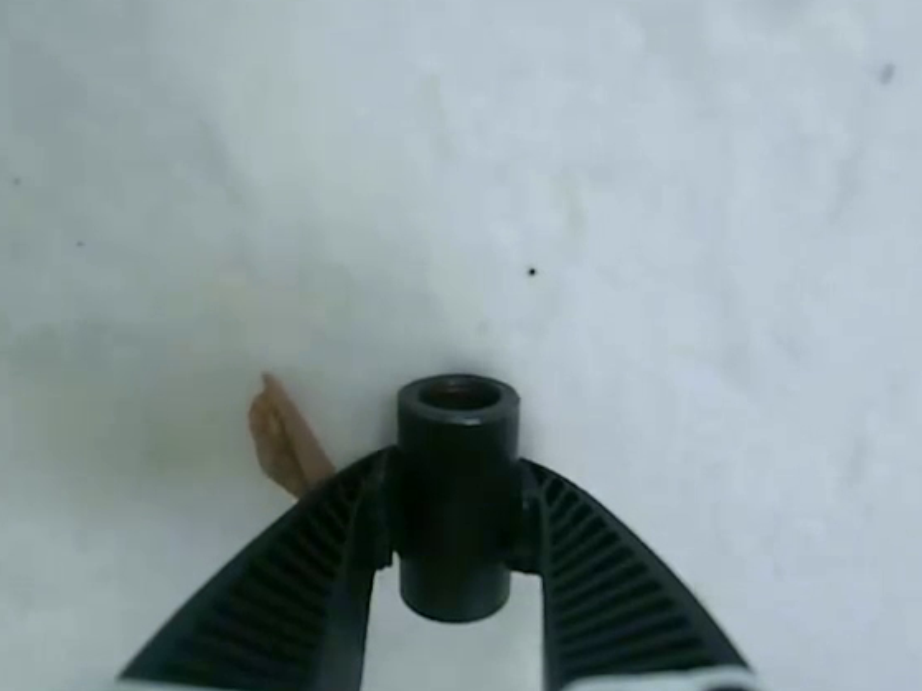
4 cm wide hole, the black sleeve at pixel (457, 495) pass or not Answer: yep
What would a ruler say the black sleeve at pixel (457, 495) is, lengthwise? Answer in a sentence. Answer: Taking its longest dimension, the black sleeve at pixel (457, 495) measures about 3.9 cm.
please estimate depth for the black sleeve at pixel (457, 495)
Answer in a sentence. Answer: From where the picture was taken, the black sleeve at pixel (457, 495) is about 10.7 cm away.
